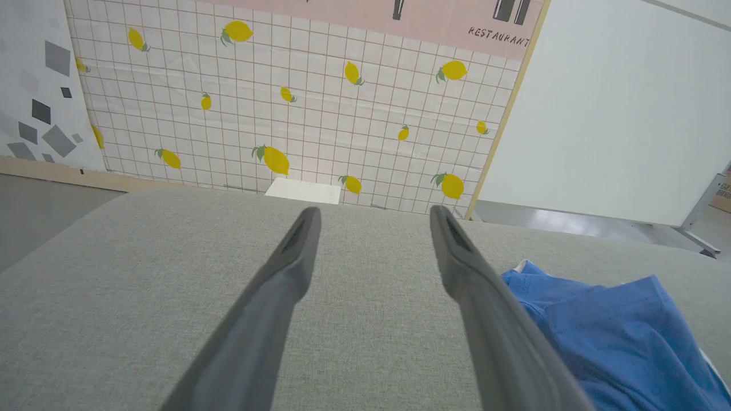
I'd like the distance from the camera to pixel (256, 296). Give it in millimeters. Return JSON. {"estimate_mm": 71}
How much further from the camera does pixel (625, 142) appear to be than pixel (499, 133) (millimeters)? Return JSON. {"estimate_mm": 200}
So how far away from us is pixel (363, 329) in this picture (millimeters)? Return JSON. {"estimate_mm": 240}
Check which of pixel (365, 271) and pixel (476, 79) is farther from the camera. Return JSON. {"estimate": "pixel (476, 79)"}
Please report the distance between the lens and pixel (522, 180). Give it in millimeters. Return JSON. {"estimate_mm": 1142}
